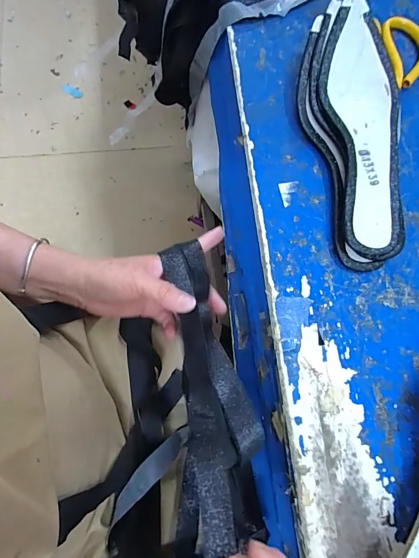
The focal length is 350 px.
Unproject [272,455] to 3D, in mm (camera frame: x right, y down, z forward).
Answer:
(61, 171, 335)

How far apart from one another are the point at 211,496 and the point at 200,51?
1.768 feet

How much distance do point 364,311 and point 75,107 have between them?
114.6 cm

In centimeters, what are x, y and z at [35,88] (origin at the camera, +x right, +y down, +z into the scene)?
(-57.3, -62.7, 112.4)

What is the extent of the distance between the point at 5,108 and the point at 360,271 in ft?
4.049

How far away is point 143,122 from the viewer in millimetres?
1122

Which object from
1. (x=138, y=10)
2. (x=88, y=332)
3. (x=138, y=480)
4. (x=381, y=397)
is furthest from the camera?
(x=138, y=10)

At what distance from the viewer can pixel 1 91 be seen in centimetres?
110.5

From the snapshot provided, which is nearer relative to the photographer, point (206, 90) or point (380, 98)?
point (380, 98)

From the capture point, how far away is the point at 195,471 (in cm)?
36.4

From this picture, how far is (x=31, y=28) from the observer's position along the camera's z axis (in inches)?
46.58

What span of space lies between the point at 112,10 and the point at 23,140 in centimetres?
56.6

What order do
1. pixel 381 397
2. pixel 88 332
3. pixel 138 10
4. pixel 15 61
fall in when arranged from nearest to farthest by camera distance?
pixel 381 397
pixel 88 332
pixel 138 10
pixel 15 61

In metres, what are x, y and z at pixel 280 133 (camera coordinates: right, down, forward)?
(0.074, -0.153, 0.367)

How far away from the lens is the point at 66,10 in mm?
1223

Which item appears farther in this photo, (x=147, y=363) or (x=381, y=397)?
(x=147, y=363)

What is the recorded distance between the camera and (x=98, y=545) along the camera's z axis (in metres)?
0.327

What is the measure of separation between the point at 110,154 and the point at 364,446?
1062mm

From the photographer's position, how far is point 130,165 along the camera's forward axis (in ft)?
3.579

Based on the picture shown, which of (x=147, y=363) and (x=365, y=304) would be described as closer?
(x=365, y=304)

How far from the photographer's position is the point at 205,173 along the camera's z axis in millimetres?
620

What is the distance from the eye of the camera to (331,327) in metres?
0.317

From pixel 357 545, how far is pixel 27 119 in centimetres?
128.8
